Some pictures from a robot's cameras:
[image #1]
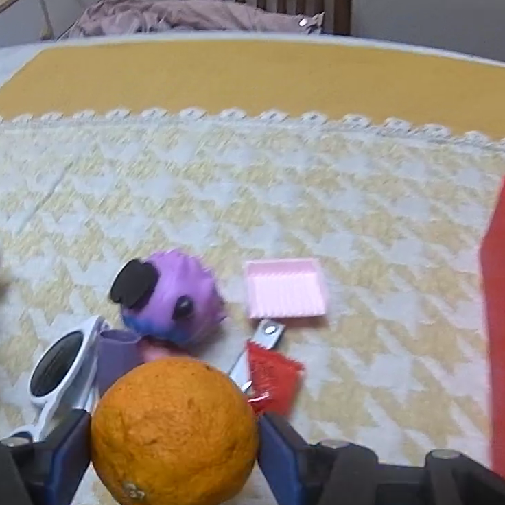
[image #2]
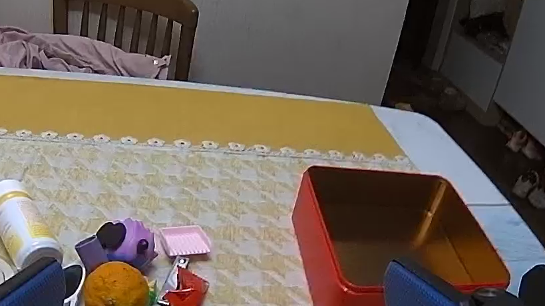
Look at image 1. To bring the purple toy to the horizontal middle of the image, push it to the right.
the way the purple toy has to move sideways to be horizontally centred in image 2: right.
